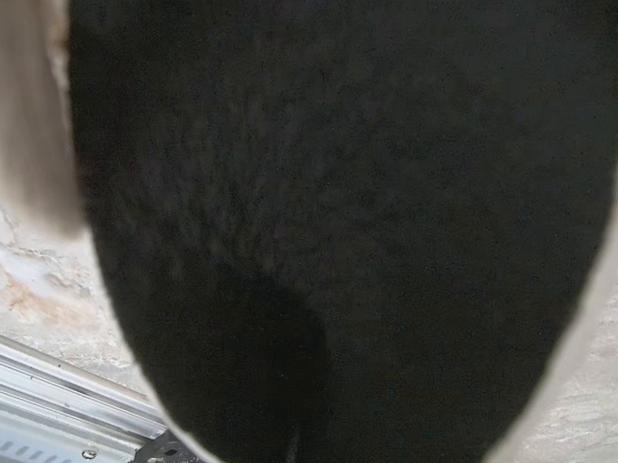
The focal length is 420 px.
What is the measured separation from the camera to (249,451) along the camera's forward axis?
8.4 cm

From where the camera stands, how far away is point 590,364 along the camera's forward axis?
275 mm

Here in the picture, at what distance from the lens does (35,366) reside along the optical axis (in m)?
0.242

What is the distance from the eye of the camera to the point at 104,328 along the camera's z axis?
0.742 feet

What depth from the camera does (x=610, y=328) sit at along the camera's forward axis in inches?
9.92

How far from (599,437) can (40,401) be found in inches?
16.10

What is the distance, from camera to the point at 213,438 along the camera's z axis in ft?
0.279

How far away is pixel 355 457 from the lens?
0.081 meters

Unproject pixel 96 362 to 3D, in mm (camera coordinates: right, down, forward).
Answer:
(-127, 72, 246)

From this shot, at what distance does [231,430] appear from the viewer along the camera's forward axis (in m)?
0.086

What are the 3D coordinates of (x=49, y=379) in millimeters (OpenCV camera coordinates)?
(-160, 85, 252)

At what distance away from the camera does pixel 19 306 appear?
8.32 inches

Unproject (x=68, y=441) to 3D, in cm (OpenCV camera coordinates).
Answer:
(-17.3, 14.0, 29.6)
